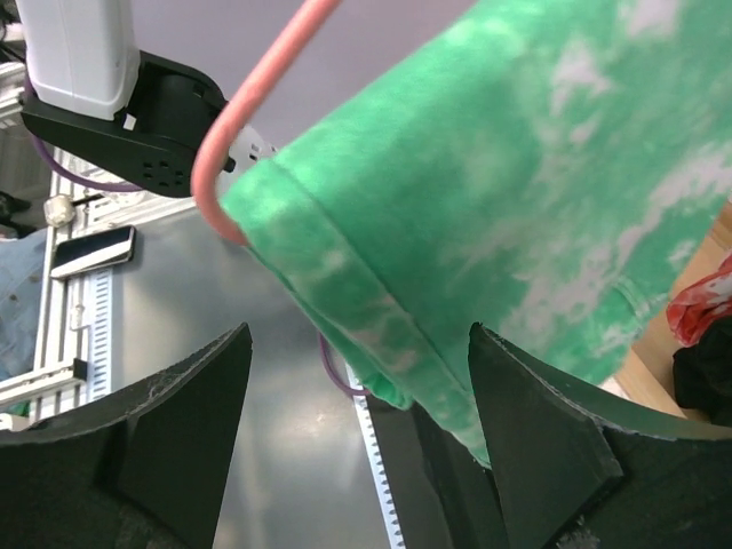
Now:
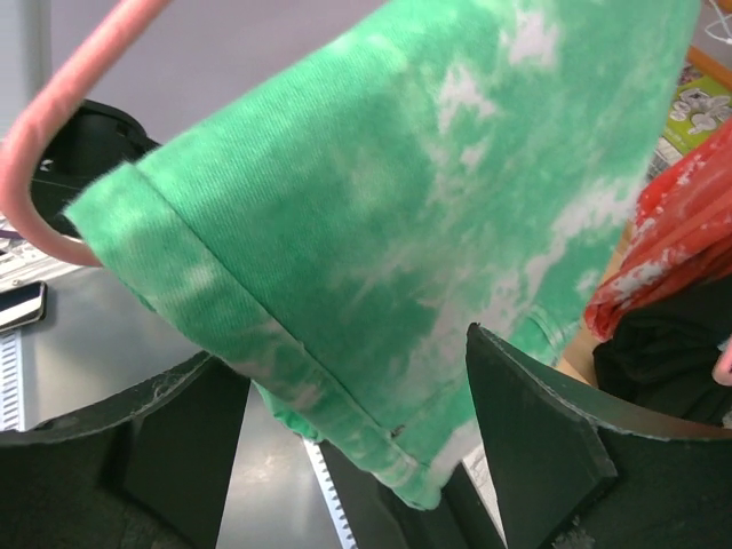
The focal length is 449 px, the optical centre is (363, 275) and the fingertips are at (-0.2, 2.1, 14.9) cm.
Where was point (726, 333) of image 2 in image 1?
out of view
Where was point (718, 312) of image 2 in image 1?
out of view
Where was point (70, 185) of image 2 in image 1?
[152, 145]
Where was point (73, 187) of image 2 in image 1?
[155, 146]
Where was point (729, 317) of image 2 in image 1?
out of view
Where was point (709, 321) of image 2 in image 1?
out of view
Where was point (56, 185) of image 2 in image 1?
[138, 144]
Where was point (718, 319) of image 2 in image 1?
out of view
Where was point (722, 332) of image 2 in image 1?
out of view
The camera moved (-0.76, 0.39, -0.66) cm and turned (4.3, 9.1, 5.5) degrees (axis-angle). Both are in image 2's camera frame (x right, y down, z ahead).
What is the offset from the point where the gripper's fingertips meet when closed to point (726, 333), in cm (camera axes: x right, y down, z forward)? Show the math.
In image 1: out of view, so can't triangulate
Depth by eye ≈ 27.5 cm
Right of the camera ≈ 22.6 cm
Down from the camera ≈ 3.6 cm
Offset = (right, down, depth) - fingertips = (22.6, 3.6, 27.5) - (-0.2, 2.1, 14.9) = (22.8, 1.5, 12.6) cm
Between the fingers? no
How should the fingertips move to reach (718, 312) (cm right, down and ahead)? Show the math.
In image 1: out of view, so can't triangulate
Depth by eye ≈ 28.4 cm
Right of the camera ≈ 22.8 cm
Down from the camera ≈ 2.4 cm
Offset = (right, down, depth) - fingertips = (22.8, 2.4, 28.4) - (-0.2, 2.1, 14.9) = (23.0, 0.3, 13.5) cm
Between the fingers? no
